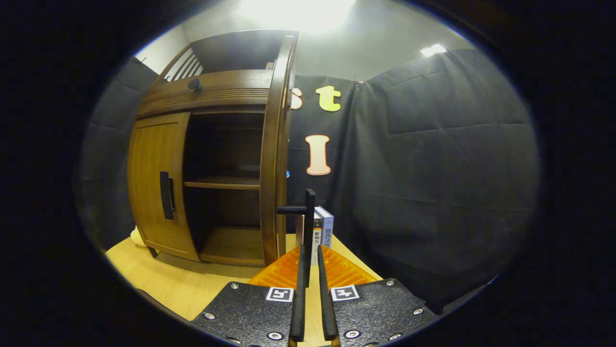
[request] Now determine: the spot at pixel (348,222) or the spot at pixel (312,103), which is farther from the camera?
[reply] Farther: the spot at pixel (312,103)
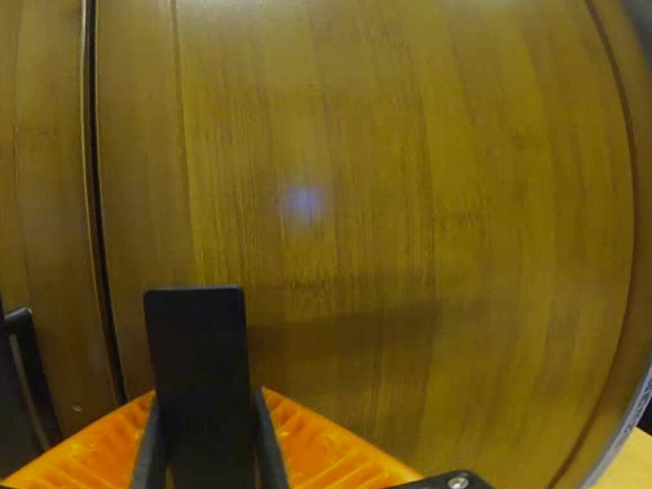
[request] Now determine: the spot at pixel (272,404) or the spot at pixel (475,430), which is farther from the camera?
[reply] Farther: the spot at pixel (475,430)
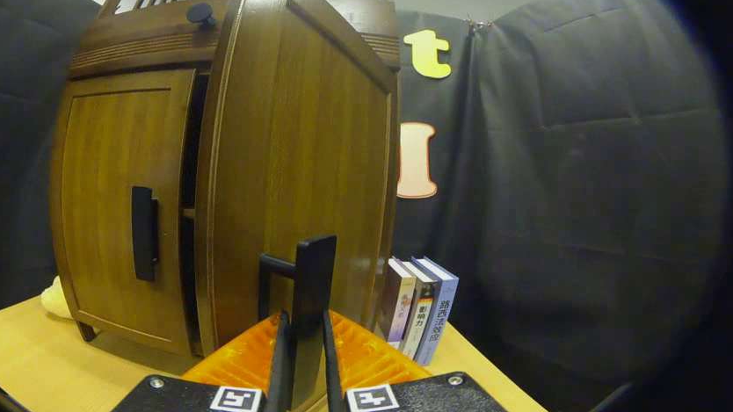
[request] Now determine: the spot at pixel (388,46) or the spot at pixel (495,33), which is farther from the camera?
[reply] Farther: the spot at pixel (495,33)
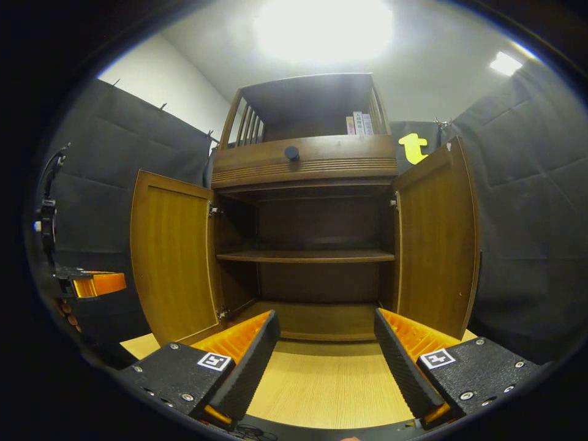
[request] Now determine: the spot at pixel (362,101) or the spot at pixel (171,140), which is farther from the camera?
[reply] Farther: the spot at pixel (171,140)
